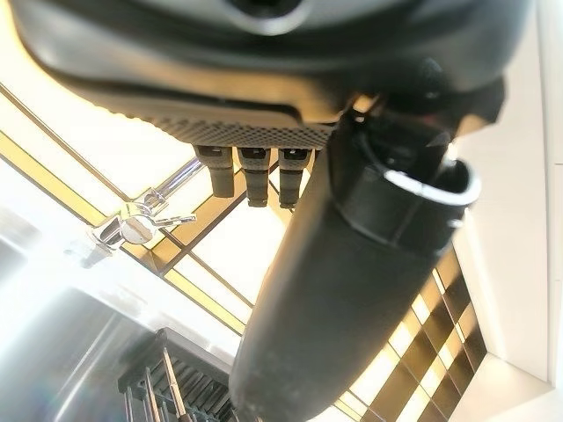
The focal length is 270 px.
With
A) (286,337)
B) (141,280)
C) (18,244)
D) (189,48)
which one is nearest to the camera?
(189,48)

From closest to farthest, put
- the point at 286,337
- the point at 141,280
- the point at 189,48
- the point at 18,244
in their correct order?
the point at 189,48, the point at 286,337, the point at 18,244, the point at 141,280

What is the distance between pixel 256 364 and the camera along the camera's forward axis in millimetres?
90

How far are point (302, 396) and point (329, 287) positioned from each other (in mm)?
45

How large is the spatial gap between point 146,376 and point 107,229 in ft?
0.656

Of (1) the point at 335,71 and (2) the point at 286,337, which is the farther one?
(2) the point at 286,337

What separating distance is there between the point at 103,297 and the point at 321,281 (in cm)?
39.7

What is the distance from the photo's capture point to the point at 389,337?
0.249ft

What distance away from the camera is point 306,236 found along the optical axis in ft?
0.212

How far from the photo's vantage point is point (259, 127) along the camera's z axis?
0.224 feet

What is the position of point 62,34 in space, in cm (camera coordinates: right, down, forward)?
(-3.9, -3.2, 4.5)

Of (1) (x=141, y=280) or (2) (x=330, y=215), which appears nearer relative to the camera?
(2) (x=330, y=215)

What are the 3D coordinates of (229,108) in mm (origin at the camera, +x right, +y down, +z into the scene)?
(-14, -26, 61)

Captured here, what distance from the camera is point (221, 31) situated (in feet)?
0.150

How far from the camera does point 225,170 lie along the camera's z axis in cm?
14.0

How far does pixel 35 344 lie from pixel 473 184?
0.467 m

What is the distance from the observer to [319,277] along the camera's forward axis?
66 millimetres

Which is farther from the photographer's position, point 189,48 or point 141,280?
point 141,280

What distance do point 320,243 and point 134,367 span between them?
1.415 feet

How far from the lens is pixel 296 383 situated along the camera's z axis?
85mm

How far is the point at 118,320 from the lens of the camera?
37.3 centimetres

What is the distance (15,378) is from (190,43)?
0.478 m

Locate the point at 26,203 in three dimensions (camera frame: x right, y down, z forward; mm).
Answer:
(-307, -22, 312)
